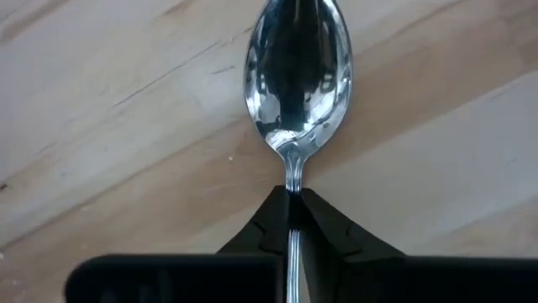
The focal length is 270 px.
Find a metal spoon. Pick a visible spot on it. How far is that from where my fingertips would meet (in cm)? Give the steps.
Where the fingertips would meet: pixel (294, 199), depth ≈ 10.9 cm
Metal spoon: pixel (299, 55), depth ≈ 9.7 cm
Ahead = object depth - fingertip depth = 9.7 - 10.9 = -1.2 cm
Right of the fingertips ≈ 0.1 cm
Down from the fingertips ≈ -5.3 cm
Total distance = √(ahead² + right² + down²) = √((-1.2)² + 0.1² + (-5.3)²) = 5.4 cm
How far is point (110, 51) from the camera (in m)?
0.113
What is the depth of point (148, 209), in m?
0.119
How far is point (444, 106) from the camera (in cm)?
10.4
